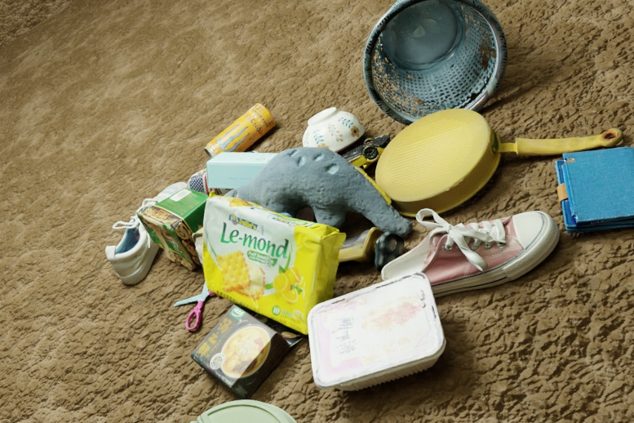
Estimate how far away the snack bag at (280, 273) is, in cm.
110.3
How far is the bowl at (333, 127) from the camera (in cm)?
133.2
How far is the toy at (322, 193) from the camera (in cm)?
119.9
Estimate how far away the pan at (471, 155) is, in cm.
112.8
